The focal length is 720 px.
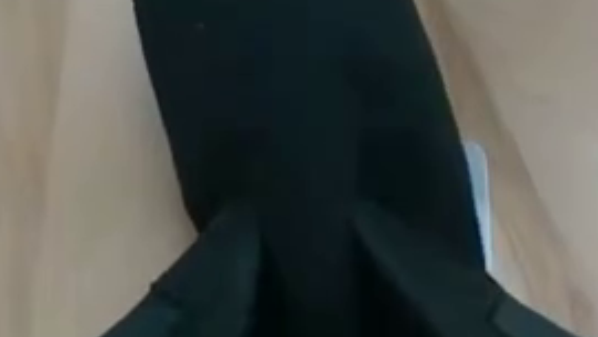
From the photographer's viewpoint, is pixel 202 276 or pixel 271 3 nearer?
pixel 202 276

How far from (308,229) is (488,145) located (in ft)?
0.172

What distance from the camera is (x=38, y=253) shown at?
13.5 cm

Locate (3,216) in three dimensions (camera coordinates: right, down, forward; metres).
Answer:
(-0.059, 0.009, 0.140)

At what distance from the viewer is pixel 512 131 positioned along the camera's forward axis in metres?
0.148

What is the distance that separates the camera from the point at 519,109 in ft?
0.495

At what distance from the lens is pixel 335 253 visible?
10.7 cm

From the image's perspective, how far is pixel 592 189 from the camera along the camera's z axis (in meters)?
0.139

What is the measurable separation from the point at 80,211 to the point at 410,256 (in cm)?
7.7

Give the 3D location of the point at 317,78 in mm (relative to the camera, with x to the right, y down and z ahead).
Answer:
(3, -16, 125)

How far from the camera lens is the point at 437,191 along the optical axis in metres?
0.119

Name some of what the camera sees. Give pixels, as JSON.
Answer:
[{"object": "small white tag", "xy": [479, 176]}]

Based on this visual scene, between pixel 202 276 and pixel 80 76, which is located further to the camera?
pixel 80 76

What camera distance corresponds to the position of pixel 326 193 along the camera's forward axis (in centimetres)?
11.4

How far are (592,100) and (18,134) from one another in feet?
0.396

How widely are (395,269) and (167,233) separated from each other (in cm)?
6.4

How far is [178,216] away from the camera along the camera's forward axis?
0.139 m

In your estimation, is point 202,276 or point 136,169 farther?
point 136,169
